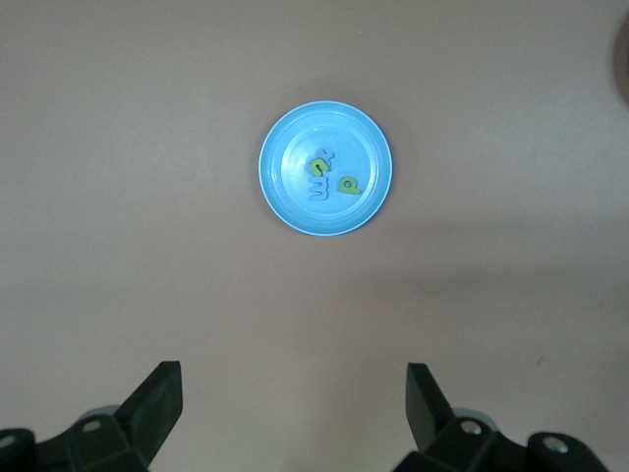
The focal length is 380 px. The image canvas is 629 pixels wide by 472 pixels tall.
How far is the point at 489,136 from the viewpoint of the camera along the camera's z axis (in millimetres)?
578

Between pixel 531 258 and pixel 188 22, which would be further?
pixel 531 258

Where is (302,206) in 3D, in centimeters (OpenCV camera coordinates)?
(-2.4, -5.3, 59.6)

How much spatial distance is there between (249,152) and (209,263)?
0.615ft

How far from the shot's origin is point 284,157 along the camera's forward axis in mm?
583

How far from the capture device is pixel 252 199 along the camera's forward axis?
60.1 centimetres

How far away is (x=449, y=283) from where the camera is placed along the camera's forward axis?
0.61 meters

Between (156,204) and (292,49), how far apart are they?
1.042 feet

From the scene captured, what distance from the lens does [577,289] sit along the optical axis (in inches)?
24.01

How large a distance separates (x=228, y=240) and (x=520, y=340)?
0.51 m

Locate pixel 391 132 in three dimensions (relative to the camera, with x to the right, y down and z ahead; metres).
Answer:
(0.113, -0.165, 0.581)

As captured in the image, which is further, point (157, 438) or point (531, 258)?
point (531, 258)

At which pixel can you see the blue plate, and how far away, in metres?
(295, 192), 0.594 metres

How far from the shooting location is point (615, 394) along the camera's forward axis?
635mm

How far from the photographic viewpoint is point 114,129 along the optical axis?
0.59 m

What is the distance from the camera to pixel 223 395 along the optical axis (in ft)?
2.15

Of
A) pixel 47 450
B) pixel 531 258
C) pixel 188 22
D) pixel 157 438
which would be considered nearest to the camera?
pixel 47 450
